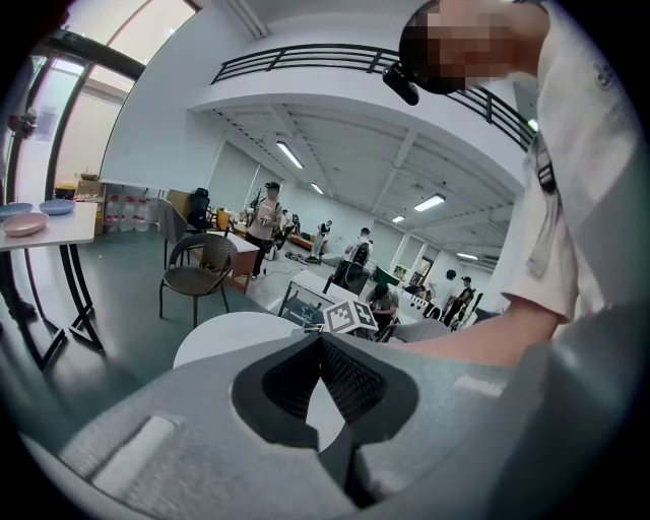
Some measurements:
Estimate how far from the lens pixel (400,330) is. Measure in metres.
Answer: The depth is 1.01 m.
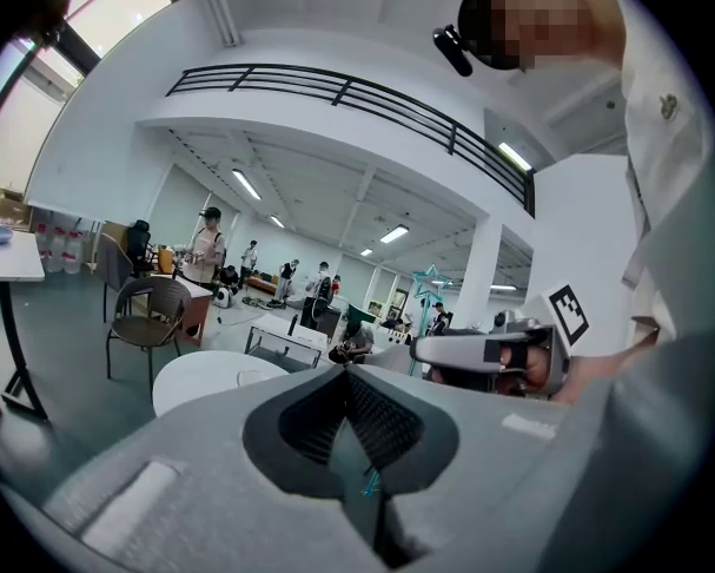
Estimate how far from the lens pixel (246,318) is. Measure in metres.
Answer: The depth is 3.25 m.
